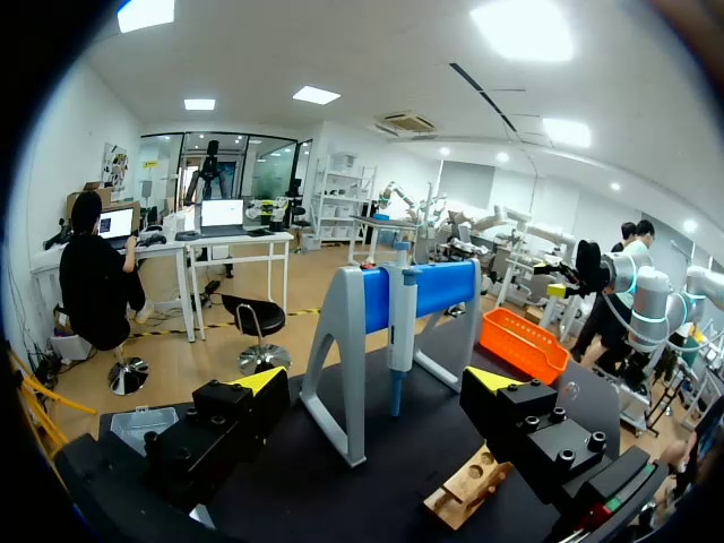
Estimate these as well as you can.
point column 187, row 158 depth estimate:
351.9 centimetres.
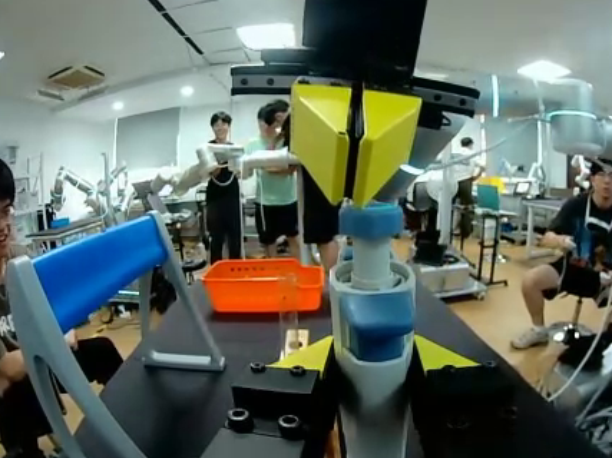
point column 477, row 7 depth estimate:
188.5 centimetres.
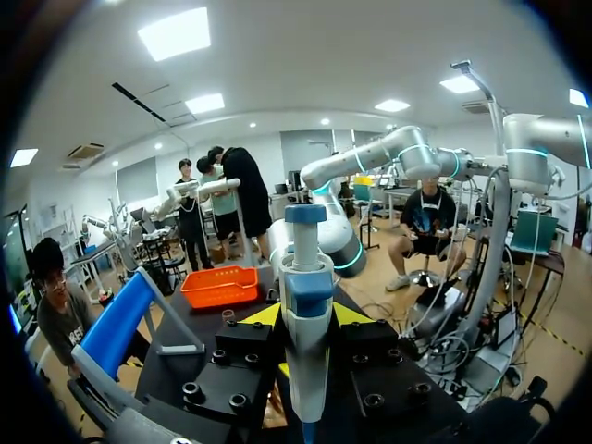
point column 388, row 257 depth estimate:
253.5 centimetres.
